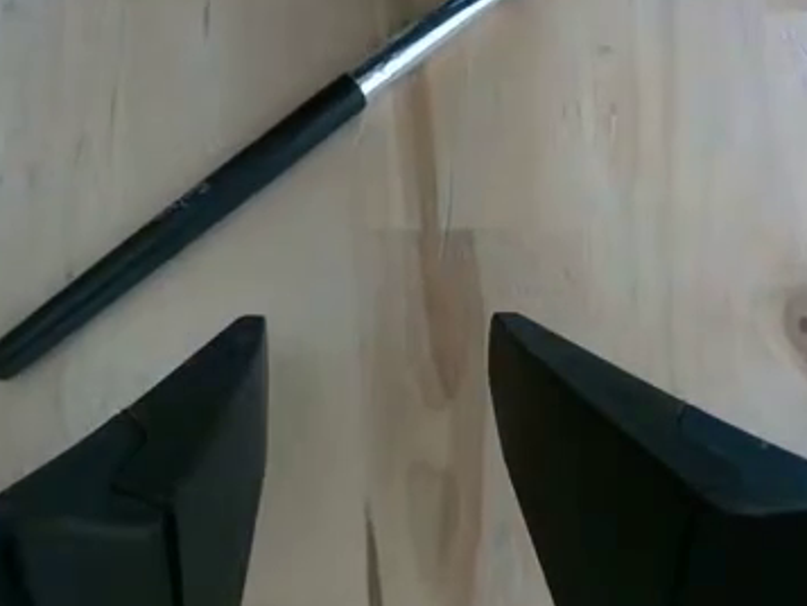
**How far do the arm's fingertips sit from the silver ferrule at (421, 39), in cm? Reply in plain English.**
Estimated at 6.9 cm.

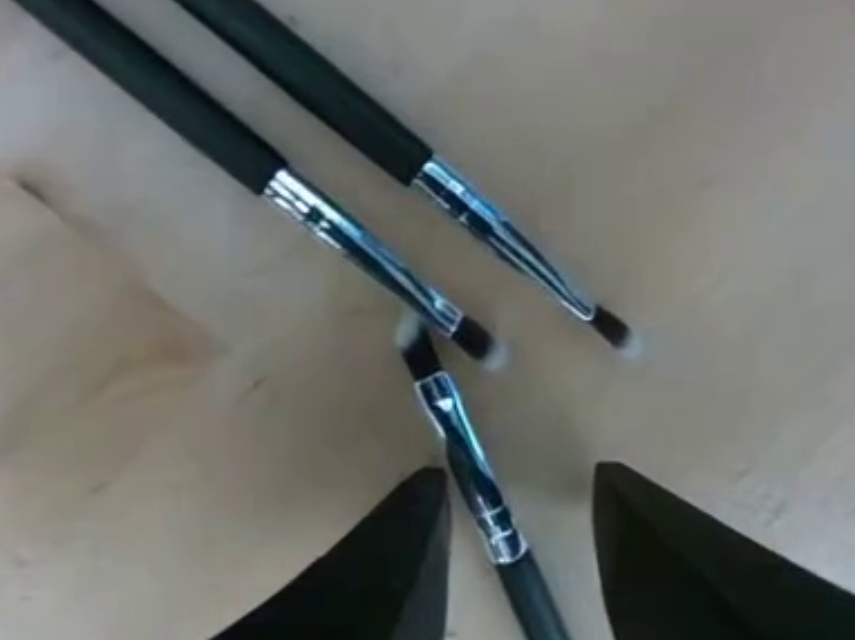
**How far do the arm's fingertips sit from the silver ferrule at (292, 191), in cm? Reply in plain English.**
Estimated at 5.6 cm.

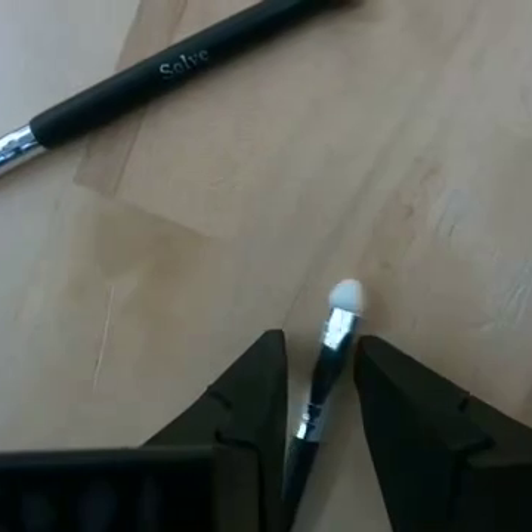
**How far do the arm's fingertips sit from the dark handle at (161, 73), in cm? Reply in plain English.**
Estimated at 7.3 cm.

